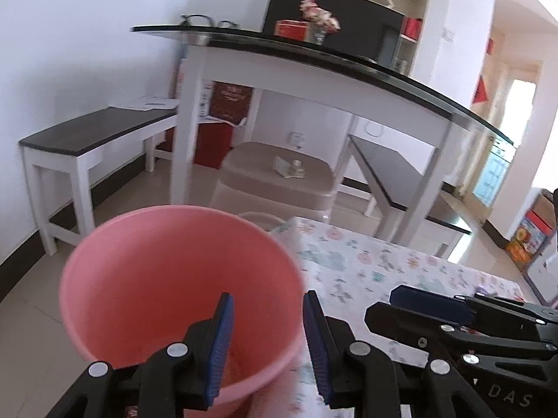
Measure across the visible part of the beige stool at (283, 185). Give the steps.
True size ≈ 25.4 cm
Opposite edges: (219, 172), (334, 196)
Size in pixels = sqrt((334 - 219)^2 + (196 - 172)^2) = 117 px
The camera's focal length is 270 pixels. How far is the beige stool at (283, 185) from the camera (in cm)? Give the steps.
Depth = focal length * true size / size in pixels = 270 * 25.4 / 117 = 58.6 cm
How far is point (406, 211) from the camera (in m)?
0.640
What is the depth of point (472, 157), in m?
2.515
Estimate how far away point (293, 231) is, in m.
0.369
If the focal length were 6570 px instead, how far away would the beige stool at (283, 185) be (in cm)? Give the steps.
Depth = focal length * true size / size in pixels = 6570 * 25.4 / 117 = 1426.3 cm
